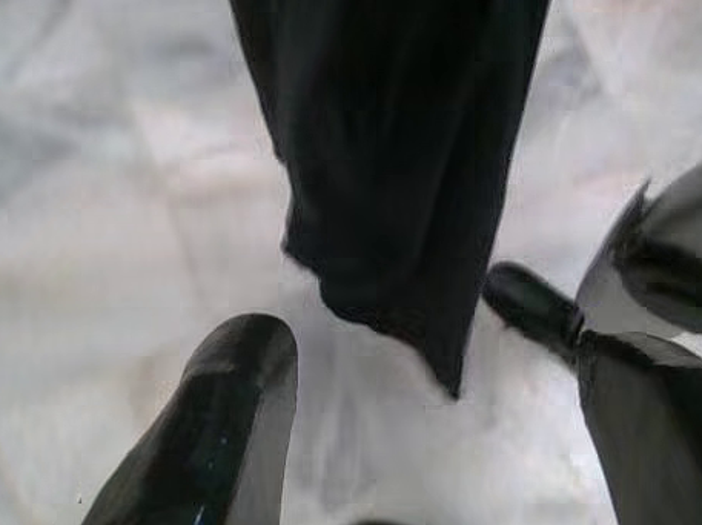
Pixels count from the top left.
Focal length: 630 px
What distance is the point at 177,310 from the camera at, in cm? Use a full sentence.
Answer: The camera sees the point at 177,310 at a depth of 72 cm.
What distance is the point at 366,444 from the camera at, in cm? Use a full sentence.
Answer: The camera sees the point at 366,444 at a depth of 69 cm.
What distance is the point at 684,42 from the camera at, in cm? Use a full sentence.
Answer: The camera sees the point at 684,42 at a depth of 86 cm.
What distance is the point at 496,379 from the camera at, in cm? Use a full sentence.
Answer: The camera sees the point at 496,379 at a depth of 71 cm.
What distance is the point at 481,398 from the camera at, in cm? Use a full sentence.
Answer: The camera sees the point at 481,398 at a depth of 71 cm.
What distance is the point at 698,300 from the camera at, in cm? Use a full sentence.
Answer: The camera sees the point at 698,300 at a depth of 35 cm.
